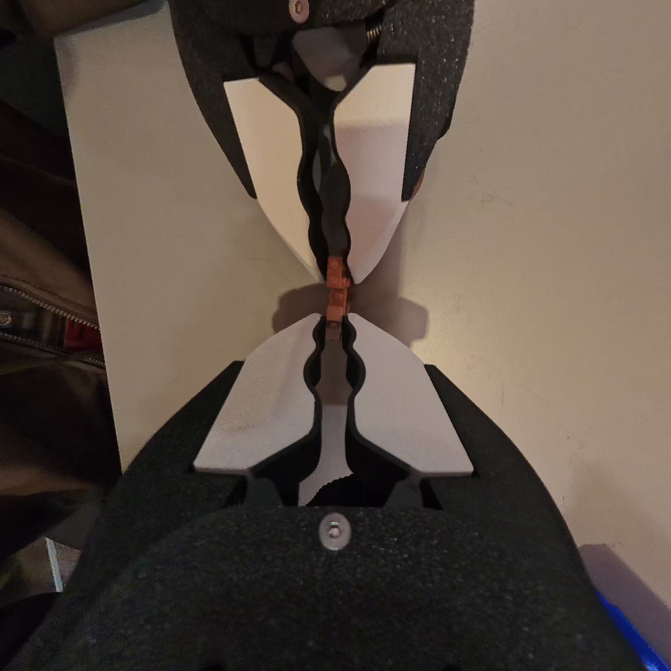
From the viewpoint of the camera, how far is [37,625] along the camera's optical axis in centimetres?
22.2

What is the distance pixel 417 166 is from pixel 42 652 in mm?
142

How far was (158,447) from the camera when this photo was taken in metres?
0.067

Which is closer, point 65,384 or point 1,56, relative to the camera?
point 65,384

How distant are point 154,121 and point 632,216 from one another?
28.9 centimetres

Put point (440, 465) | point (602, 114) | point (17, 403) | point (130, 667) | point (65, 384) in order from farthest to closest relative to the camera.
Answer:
point (65, 384) → point (17, 403) → point (602, 114) → point (440, 465) → point (130, 667)

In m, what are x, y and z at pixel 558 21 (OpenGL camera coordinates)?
(0.111, 0.157, -0.141)

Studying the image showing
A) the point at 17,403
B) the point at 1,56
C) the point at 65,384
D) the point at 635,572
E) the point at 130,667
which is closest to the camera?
the point at 130,667

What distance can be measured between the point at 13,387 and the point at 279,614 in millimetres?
271

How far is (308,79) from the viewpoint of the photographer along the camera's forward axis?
0.143 metres

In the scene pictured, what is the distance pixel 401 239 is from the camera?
0.171 metres

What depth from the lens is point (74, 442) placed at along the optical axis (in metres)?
0.241

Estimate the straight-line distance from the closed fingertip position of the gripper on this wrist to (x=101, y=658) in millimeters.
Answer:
123

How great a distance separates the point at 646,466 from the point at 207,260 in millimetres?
304

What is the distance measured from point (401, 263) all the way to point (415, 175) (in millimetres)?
71

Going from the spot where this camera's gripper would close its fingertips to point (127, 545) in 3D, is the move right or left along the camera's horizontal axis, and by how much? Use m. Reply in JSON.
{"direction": "left", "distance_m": 0.037}

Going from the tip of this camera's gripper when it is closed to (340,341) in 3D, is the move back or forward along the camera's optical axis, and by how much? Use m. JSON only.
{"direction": "forward", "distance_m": 0.044}

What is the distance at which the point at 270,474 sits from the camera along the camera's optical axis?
0.215ft

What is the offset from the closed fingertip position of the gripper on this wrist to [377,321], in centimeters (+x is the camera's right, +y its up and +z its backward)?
(2.8, 0.0, -3.8)

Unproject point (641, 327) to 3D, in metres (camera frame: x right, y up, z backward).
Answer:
(0.170, 0.005, -0.156)

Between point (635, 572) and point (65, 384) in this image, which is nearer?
point (635, 572)

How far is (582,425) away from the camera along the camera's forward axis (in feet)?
0.558

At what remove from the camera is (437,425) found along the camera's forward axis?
0.245 feet

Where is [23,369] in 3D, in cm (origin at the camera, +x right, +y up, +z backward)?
(-22.7, -2.5, -20.5)

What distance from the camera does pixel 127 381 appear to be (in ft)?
0.735

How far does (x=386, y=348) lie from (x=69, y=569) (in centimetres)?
176.6
